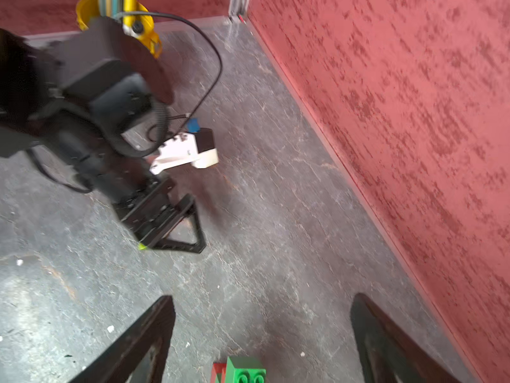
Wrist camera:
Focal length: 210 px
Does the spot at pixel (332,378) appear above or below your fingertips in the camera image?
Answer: Below.
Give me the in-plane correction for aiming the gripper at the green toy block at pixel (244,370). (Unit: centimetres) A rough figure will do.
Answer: Left 2 cm / down 15 cm.
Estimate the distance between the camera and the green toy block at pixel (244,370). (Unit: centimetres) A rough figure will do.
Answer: 20 cm.
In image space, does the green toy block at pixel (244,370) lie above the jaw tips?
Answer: No.
